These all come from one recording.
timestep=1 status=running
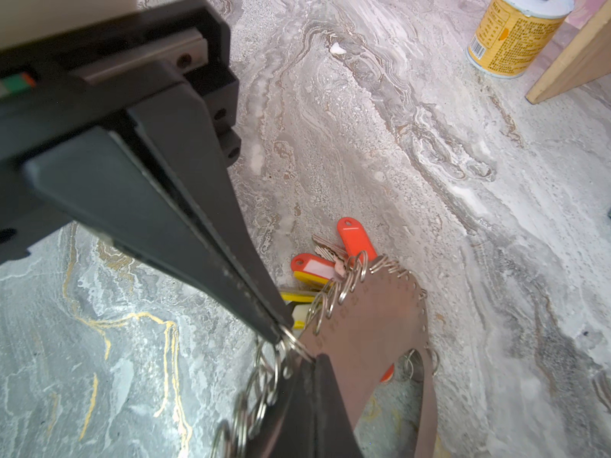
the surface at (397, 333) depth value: 14.2cm
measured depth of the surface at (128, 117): 7.1cm
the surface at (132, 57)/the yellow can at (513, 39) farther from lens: The yellow can at (513, 39)
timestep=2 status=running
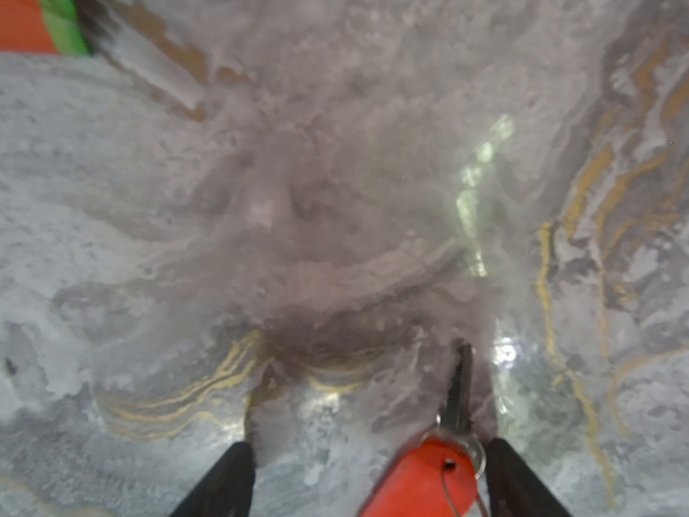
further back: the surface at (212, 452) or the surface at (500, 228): The surface at (212, 452)
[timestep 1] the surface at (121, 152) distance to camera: 6.7cm
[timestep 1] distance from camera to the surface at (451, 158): 24.3cm
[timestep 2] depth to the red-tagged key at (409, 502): 9.4cm
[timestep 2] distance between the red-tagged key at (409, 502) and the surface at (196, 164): 9.5cm
